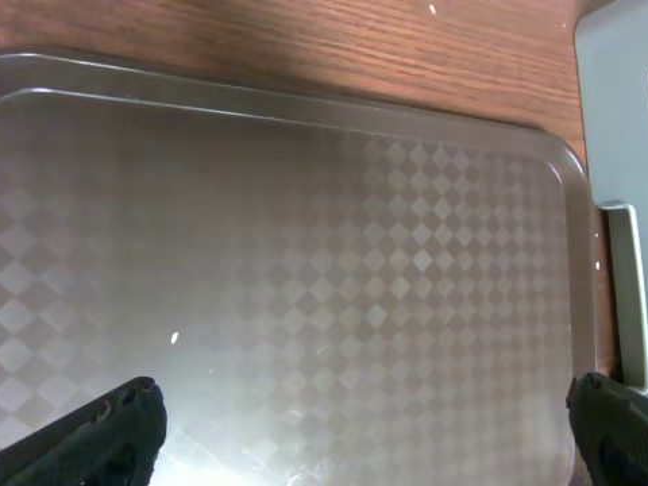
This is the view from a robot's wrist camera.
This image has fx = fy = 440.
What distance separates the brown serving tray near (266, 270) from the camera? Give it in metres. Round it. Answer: 0.26 metres.
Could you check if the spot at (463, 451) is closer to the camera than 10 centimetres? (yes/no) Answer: No.
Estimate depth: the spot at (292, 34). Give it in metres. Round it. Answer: 0.27 metres.
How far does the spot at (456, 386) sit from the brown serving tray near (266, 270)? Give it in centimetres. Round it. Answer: 15 centimetres.
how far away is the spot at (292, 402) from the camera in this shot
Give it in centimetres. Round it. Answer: 26 centimetres.
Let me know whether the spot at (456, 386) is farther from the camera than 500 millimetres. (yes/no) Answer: No.
